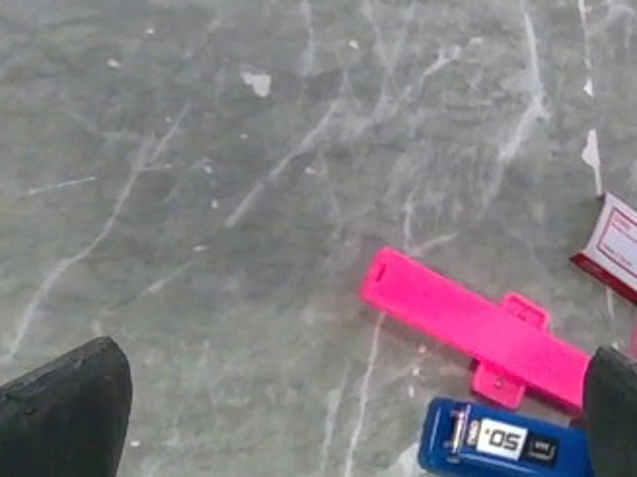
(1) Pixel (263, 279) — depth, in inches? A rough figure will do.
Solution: About 14 inches.
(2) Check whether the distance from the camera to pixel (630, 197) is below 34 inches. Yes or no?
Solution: Yes.
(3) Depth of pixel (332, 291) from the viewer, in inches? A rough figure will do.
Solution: About 15 inches.
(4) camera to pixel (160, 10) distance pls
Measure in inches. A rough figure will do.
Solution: About 15 inches.
